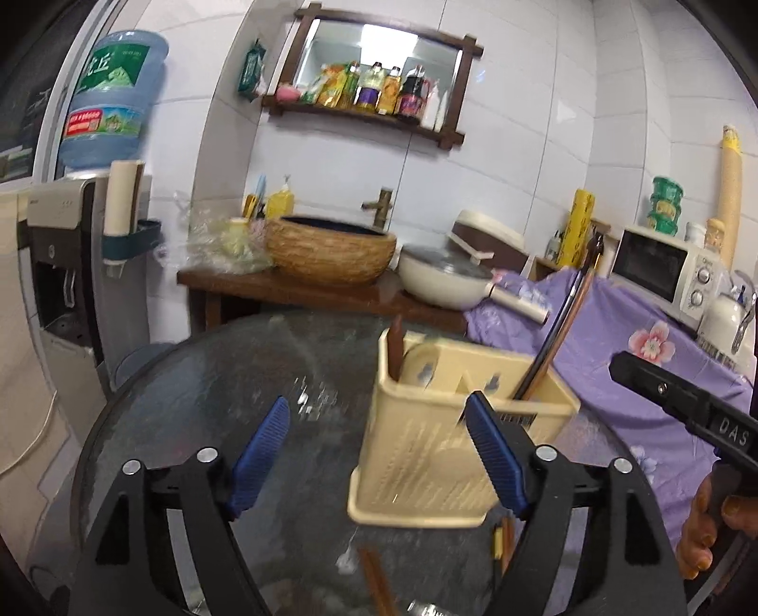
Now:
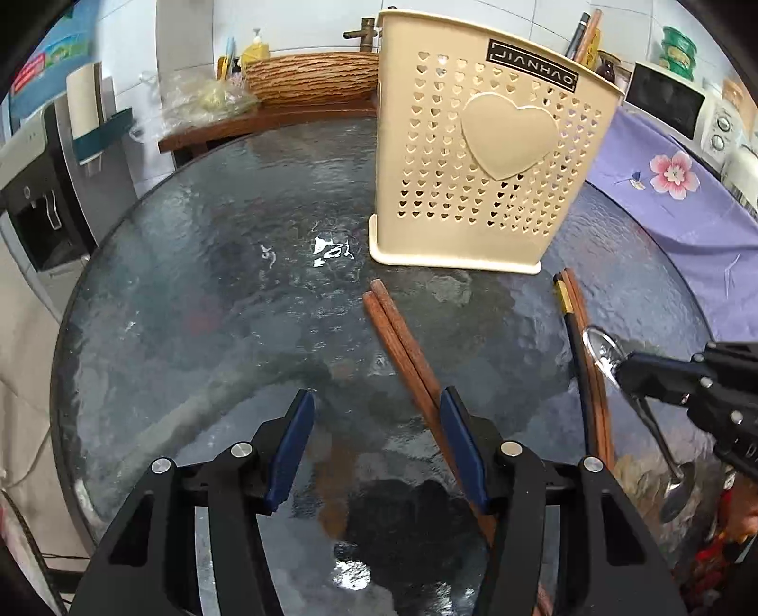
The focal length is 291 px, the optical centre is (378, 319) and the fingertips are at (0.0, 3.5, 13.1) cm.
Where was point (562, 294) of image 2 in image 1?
[496, 541]
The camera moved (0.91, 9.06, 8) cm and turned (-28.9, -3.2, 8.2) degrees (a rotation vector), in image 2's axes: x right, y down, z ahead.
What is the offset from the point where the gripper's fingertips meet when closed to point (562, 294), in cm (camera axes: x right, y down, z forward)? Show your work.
Match in image 1: (496, 541)
Lens distortion: too large to triangulate
Estimated depth: about 18.2 cm
Right of the camera: about 13.4 cm
Down from the camera: about -1.8 cm
Offset = (right, down, depth) - fingertips = (13.4, -1.8, 18.2) - (0.0, 3.5, 13.1) = (13.4, -5.3, 5.1) cm
Would the fingertips close on that exact spot? no
